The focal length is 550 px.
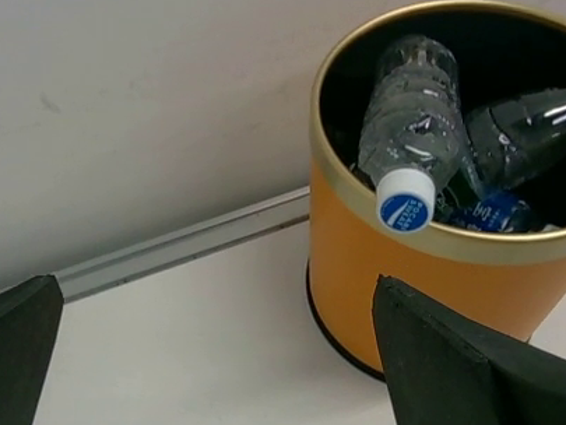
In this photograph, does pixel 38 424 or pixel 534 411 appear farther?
pixel 38 424

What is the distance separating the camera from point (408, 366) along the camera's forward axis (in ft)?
0.399

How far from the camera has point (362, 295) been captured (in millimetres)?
431

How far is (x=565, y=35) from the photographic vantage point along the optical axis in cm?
41.9

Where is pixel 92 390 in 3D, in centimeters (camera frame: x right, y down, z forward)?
(-19.3, 18.1, 53.8)

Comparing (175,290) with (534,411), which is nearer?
(534,411)

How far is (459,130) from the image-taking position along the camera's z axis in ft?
1.120

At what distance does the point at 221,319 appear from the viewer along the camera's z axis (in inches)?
22.74

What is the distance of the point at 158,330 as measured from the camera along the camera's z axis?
573mm

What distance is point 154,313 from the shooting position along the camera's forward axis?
584mm

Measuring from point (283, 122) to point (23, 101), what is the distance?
0.895 feet

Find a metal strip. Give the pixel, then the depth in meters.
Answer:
(175, 248), 0.640 meters

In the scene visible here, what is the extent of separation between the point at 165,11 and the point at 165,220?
27.2 centimetres

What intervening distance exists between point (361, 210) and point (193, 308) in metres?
0.297

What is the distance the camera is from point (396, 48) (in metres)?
0.430

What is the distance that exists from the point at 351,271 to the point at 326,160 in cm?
10.2

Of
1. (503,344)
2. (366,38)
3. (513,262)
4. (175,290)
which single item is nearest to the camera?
(503,344)

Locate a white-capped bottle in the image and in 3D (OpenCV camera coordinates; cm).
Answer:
(545, 122), at (17.6, -6.1, 38.4)

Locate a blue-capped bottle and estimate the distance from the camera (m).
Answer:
(410, 125), 0.329 m

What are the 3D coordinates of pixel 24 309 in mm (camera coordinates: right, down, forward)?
(-60, 22, 121)
